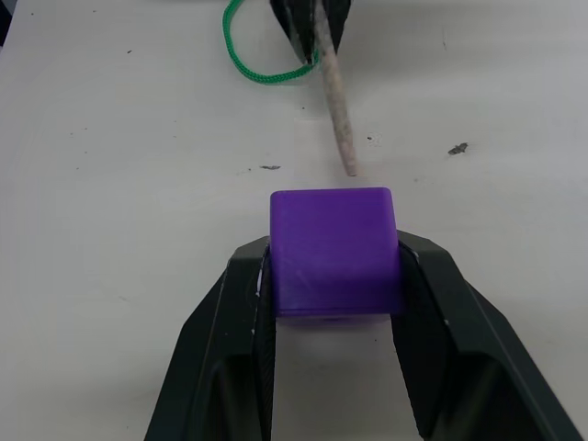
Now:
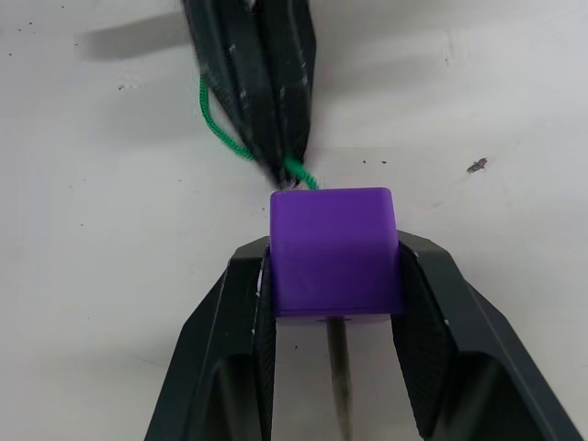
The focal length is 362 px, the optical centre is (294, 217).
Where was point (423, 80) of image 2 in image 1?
[416, 72]
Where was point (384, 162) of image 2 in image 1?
[370, 137]
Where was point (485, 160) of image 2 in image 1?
[466, 144]
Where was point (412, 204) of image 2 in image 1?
[396, 177]
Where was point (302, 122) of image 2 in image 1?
moved
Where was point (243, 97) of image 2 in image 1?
moved
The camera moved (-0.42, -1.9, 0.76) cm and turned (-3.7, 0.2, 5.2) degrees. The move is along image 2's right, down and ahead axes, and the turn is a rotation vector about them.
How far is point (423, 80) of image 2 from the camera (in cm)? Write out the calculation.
Match in image 1: (416, 72)
Lens distortion: small
Corrected for the turn = (416, 72) rotated by (3.7, -0.2, -5.2) degrees = (403, 33)
Shift in y = 33 - 80 = -47 px
Pixels from centre = 33 - 217 = -184 px
Depth = (focal length × move down - pixels from centre × move ahead) / shift = (362 × (-1.9) - (-184) × 0.76) / (-47) = (-687.8 - (-139.84)) / (-47) = -547.96 / (-47) = 11.7 cm
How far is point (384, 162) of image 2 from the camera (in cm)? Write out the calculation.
Match in image 1: (370, 137)
Lens distortion: small
Corrected for the turn = (370, 137) rotated by (3.7, -0.2, -5.2) degrees = (361, 106)
Shift in y = 106 - 162 = -56 px
Pixels from centre = 106 - 217 = -111 px
Depth = (focal length × move down - pixels from centre × move ahead) / shift = (362 × (-1.9) - (-111) × 0.76) / (-56) = (-687.8 - (-84.36)) / (-56) = -603.44 / (-56) = 10.8 cm
